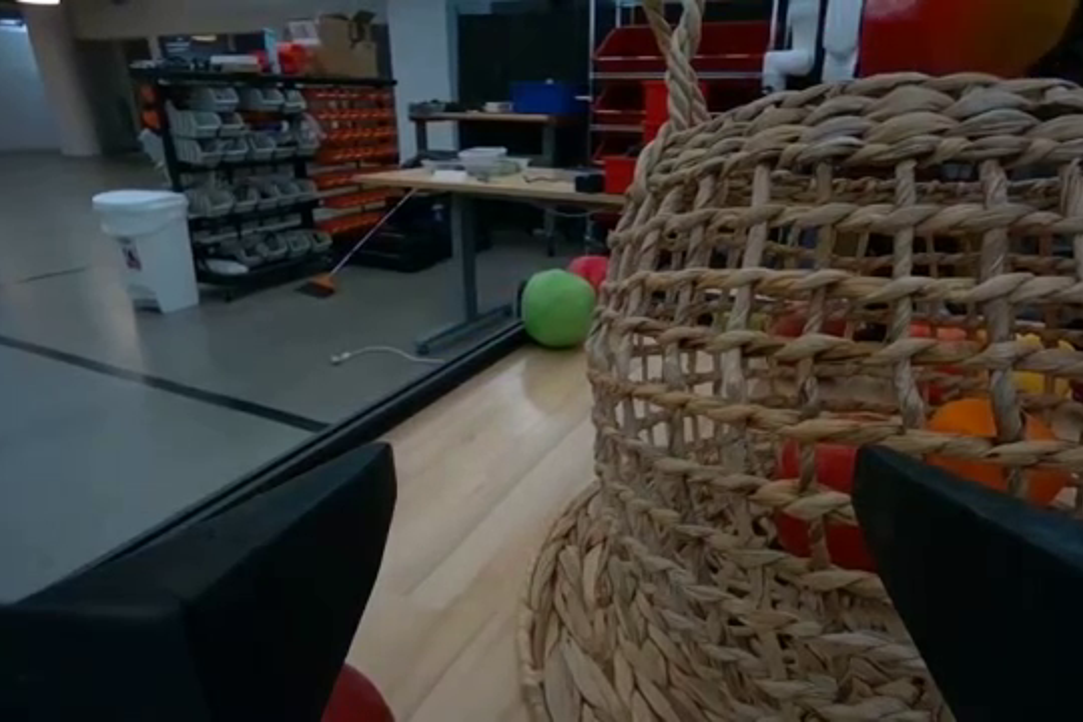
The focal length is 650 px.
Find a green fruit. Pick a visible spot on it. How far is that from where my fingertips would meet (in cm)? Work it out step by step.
Where the fingertips would meet: at (639, 479), depth ≈ 11.0 cm
Green fruit: at (558, 299), depth ≈ 61.5 cm
Forward = object depth - fingertip depth = 61.5 - 11.0 = 50.5 cm
Right of the fingertips ≈ -2.9 cm
Down from the fingertips ≈ -8.2 cm
Total distance = sqrt(forward^2 + right^2 + down^2) = sqrt(50.5^2 + (-2.9)^2 + (-8.2)^2) = 51.2 cm
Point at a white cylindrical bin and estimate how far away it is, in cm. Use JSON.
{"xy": [143, 213], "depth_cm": 284.6}
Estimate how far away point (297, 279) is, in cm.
362.7
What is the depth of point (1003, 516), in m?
0.078
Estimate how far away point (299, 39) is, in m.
3.586
